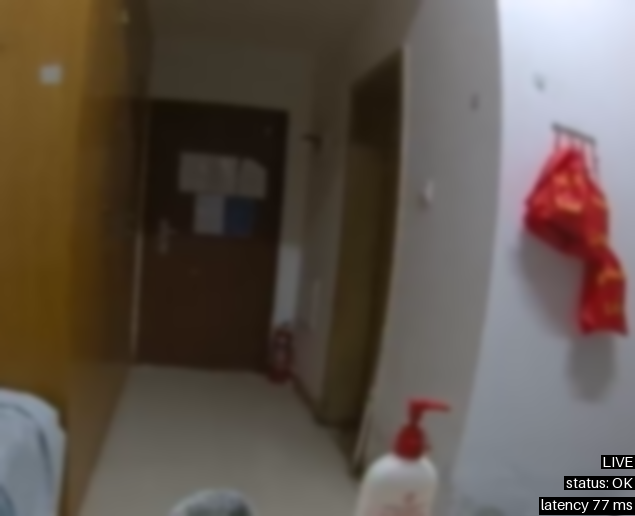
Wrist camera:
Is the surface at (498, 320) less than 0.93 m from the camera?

No.

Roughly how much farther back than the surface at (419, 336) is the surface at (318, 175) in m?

1.73

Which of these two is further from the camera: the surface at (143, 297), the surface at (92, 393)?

surface at (143, 297)

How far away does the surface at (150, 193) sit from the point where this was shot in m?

3.97

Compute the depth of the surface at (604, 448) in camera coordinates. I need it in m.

1.86

